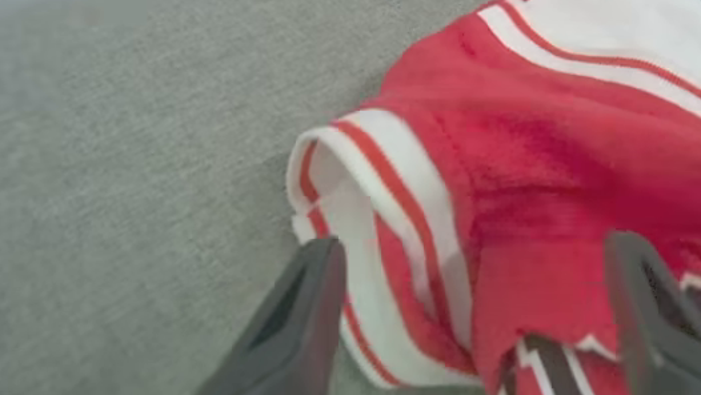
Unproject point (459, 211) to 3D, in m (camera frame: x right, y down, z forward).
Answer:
(0.028, 0.004, 0.172)

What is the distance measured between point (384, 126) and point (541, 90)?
4.5 cm

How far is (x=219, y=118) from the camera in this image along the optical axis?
0.222 meters

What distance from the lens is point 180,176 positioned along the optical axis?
20.9cm

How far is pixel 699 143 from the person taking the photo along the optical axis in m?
0.151

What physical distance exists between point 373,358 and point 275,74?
0.108 meters

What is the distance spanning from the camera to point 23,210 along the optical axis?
0.659 feet

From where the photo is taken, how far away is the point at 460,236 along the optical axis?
0.172m

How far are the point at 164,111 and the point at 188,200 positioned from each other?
0.036m

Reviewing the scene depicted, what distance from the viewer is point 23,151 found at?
0.695 ft

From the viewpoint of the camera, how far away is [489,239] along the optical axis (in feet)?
0.560

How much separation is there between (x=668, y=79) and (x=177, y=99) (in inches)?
6.05

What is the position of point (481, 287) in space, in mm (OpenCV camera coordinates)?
(32, 22, 160)

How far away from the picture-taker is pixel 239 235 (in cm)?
19.8

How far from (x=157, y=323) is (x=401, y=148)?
0.251 ft

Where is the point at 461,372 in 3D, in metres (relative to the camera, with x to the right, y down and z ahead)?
(0.028, 0.045, 0.170)

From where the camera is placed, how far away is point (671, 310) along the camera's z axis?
85mm

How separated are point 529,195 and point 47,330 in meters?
0.125
